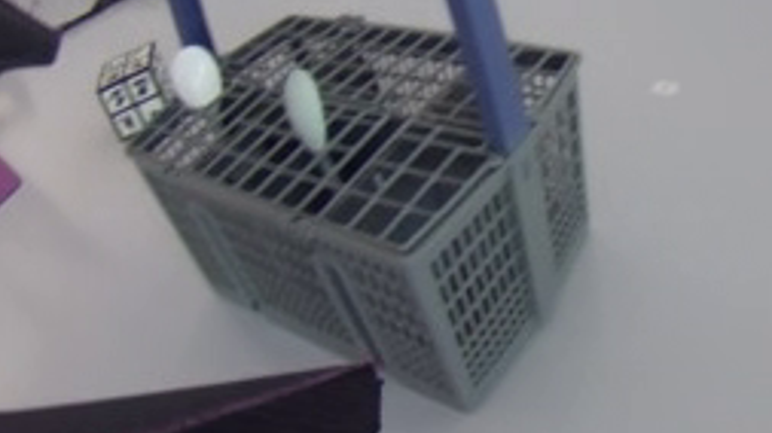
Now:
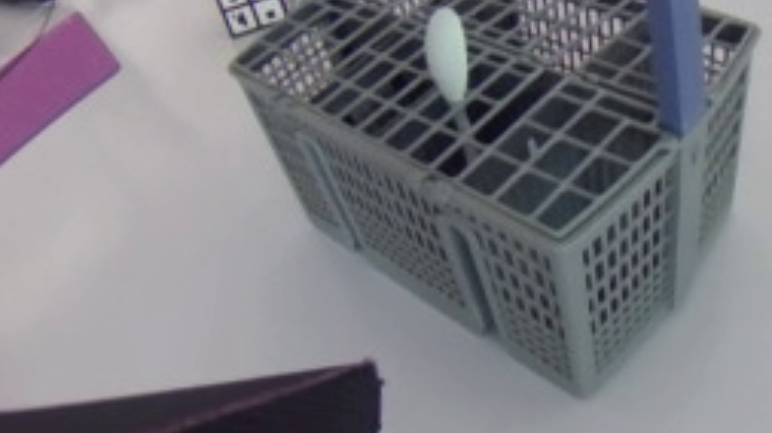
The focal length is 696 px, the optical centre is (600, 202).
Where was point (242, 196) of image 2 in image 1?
[147, 281]
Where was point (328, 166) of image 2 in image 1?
[218, 229]
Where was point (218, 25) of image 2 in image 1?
[107, 131]
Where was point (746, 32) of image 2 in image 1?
[567, 59]
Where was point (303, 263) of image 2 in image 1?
[208, 332]
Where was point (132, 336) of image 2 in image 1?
hidden
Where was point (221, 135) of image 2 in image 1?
[121, 229]
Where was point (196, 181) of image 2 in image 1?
[104, 273]
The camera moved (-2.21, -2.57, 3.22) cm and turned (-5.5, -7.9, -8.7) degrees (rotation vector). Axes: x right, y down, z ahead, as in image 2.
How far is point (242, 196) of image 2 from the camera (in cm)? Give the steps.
Same point in image 1: (147, 281)
Lens distortion: too large to triangulate
Depth ~ 41.7 cm
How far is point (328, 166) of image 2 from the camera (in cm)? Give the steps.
Same point in image 1: (218, 229)
Lens distortion: too large to triangulate
Depth ~ 30.8 cm
